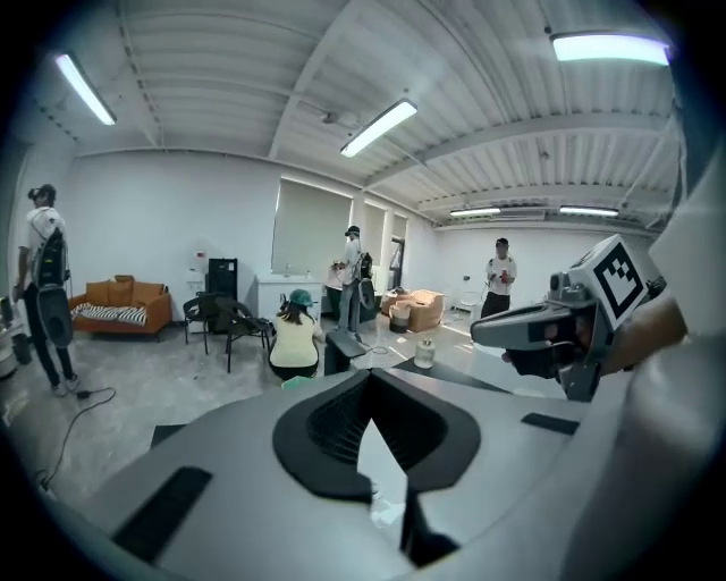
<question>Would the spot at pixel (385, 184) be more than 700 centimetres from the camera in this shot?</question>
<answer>No</answer>
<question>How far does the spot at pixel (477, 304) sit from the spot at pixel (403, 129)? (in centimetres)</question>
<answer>About 400.7 centimetres</answer>
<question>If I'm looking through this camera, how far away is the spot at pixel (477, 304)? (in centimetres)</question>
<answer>About 385.9 centimetres</answer>
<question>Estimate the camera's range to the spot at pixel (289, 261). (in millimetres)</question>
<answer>About 2876 millimetres</answer>
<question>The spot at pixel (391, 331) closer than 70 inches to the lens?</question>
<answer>No</answer>
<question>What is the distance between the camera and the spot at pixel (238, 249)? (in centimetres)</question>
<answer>About 225.7 centimetres</answer>
